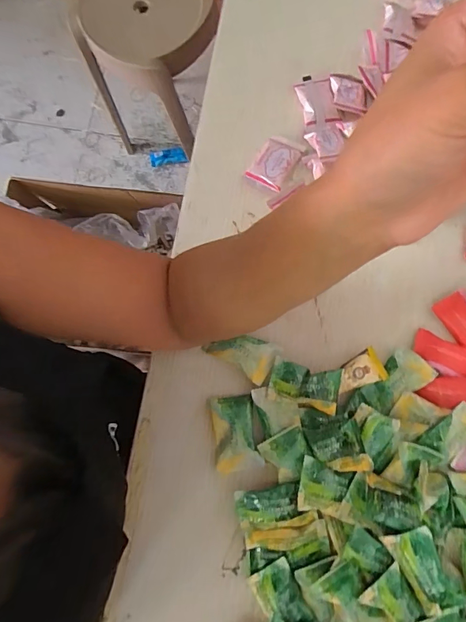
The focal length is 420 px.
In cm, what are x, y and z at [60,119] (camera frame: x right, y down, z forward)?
(-54.8, -62.1, 136.3)

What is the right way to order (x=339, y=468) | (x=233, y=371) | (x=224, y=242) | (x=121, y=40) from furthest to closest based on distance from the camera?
1. (x=121, y=40)
2. (x=233, y=371)
3. (x=339, y=468)
4. (x=224, y=242)

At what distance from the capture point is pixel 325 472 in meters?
0.356

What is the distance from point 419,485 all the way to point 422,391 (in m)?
0.080

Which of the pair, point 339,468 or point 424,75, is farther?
point 339,468

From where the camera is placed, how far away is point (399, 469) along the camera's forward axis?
354 mm

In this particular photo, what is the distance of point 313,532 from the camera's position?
364 millimetres

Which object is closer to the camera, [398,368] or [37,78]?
[398,368]

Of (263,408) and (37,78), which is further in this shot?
(37,78)

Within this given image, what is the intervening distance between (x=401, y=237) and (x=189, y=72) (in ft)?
4.403

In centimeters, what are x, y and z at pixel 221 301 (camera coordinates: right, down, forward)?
(-0.6, -0.7, 28.1)

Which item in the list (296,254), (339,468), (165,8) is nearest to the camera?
(296,254)

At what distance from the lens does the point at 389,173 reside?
15.0cm

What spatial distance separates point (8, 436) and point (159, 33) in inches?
53.37

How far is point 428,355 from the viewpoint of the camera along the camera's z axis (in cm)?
37.4

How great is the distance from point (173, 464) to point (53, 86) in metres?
1.470

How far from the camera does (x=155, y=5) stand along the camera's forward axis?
1.163m

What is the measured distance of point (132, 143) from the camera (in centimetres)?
134.3

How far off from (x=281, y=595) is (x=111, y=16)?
1513mm

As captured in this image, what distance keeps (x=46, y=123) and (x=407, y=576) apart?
1.529m

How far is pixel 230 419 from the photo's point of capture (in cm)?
38.3

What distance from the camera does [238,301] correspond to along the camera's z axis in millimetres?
274

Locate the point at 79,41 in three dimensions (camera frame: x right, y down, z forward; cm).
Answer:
(-31.4, -56.2, 86.3)
